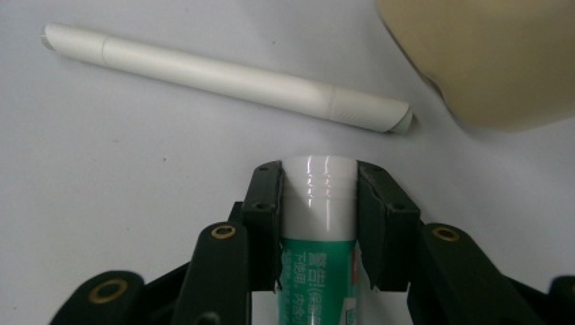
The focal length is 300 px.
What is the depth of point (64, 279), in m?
0.110
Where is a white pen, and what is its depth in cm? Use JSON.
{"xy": [313, 98], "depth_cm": 10.3}
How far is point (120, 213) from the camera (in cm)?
11.3
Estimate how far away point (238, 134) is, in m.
0.115
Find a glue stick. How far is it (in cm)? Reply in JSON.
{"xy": [318, 276], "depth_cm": 6.9}
